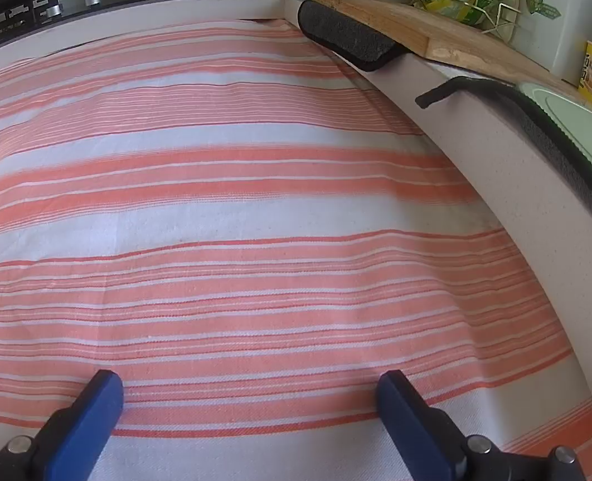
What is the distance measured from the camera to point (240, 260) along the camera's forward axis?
143mm

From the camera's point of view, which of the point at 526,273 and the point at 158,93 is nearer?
the point at 526,273

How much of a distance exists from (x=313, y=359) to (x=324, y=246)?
0.054m

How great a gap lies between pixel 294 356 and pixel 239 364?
19mm

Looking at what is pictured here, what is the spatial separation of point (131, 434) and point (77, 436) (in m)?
0.030

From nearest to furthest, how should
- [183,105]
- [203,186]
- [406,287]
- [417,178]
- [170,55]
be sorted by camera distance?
[406,287]
[203,186]
[417,178]
[183,105]
[170,55]

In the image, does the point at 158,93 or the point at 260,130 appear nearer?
the point at 260,130

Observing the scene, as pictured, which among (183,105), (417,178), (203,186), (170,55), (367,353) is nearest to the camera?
(367,353)

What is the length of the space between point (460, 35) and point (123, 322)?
34.3 cm

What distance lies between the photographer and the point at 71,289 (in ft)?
0.405

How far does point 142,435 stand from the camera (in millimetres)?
89

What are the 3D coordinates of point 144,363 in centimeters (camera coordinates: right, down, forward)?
(-5.3, 4.3, 10.6)

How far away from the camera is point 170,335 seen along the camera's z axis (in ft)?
0.380

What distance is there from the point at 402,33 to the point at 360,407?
10.03 inches

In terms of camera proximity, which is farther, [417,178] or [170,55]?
[170,55]

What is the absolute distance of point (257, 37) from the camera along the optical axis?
417 mm

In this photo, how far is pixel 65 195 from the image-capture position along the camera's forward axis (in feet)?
0.534

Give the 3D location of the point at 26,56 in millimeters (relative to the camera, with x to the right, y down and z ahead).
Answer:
(-450, -348, 398)

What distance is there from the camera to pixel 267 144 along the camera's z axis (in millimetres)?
207

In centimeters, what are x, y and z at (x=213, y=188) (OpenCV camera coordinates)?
(-4.2, -2.8, 17.4)

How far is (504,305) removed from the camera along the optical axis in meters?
0.139

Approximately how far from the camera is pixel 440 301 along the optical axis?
13.8cm

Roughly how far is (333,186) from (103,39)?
53.2cm
